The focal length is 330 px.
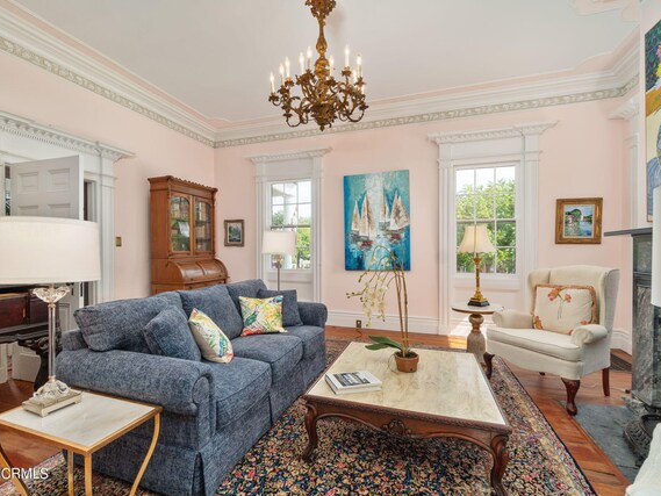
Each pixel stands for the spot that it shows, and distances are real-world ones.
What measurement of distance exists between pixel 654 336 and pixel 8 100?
5236 millimetres

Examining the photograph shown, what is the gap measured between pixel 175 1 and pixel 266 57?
101 cm

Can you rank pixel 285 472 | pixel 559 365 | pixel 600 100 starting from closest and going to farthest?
pixel 285 472 → pixel 559 365 → pixel 600 100

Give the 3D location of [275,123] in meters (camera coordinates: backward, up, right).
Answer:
(-5.11, 1.93, -0.86)

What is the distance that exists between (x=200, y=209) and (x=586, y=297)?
4.62 metres

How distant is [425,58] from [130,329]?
3707mm

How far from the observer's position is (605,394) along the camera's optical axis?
274 cm

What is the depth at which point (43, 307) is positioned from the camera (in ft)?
8.09

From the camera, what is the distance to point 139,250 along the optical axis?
4168mm

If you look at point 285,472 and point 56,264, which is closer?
point 56,264

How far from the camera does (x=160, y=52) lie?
331 cm

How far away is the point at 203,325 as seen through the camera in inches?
82.2

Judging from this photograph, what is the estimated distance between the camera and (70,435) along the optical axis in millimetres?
1212

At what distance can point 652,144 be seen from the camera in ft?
7.71

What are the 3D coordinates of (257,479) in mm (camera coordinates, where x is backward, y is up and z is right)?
(-1688, -1187, -380)

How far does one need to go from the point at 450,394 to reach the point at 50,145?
3.99m

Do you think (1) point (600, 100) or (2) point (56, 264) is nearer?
(2) point (56, 264)

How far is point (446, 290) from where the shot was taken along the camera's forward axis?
447 cm

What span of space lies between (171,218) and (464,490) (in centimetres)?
406

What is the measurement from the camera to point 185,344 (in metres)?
1.87

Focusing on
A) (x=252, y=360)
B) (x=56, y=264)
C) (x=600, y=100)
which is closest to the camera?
(x=56, y=264)

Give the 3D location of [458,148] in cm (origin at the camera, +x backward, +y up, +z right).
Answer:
(-444, 131, 167)

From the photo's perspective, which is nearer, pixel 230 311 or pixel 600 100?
pixel 230 311
